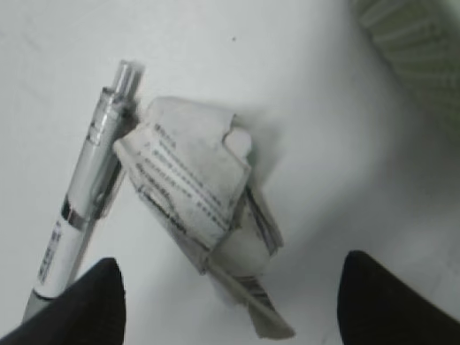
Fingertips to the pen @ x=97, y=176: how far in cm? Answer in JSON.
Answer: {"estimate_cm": 7.4}
